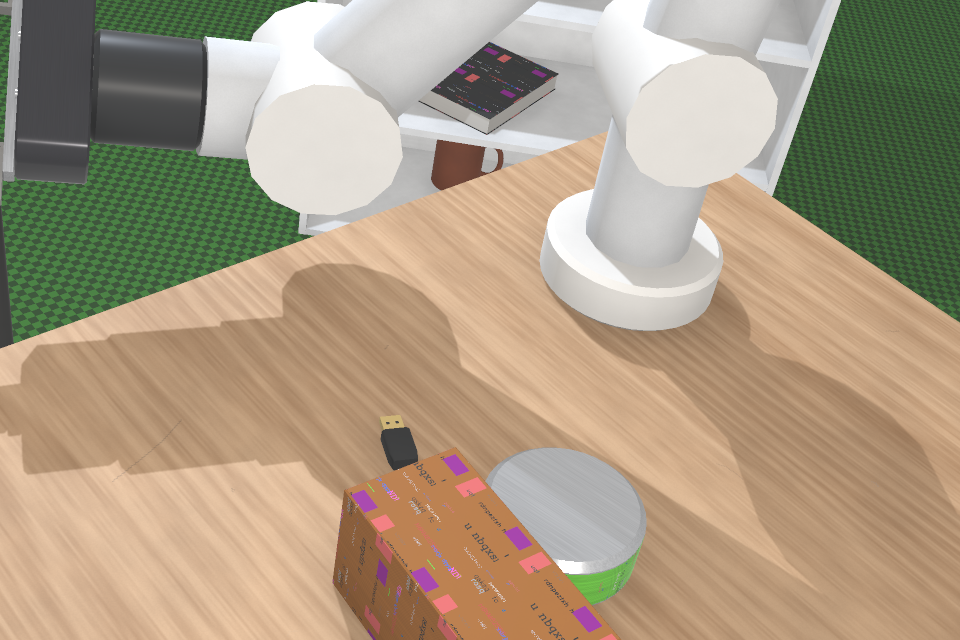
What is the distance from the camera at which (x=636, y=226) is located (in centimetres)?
82.5

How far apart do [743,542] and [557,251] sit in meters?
0.226

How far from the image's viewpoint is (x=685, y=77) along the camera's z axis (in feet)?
2.425

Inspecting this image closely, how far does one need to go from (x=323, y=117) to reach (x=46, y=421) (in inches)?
8.75

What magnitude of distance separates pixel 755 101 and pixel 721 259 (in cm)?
13.9

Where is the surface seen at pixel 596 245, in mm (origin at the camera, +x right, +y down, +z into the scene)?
(74, -47, 850)

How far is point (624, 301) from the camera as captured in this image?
32.70 inches

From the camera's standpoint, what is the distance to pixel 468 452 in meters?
0.744

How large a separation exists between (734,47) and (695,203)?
11.4 cm

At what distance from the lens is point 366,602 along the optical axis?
24.85 inches

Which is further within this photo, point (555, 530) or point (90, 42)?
point (90, 42)

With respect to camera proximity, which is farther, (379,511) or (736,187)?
(736,187)

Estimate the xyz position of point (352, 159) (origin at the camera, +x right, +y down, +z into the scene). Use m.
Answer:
(-0.073, -0.092, 0.767)

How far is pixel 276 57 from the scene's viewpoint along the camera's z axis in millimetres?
763

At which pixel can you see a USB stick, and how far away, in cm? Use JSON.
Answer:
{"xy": [397, 442], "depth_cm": 72.8}

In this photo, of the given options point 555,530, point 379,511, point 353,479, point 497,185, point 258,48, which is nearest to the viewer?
point 379,511

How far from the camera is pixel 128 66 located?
734mm

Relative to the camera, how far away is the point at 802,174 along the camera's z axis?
2.702 m
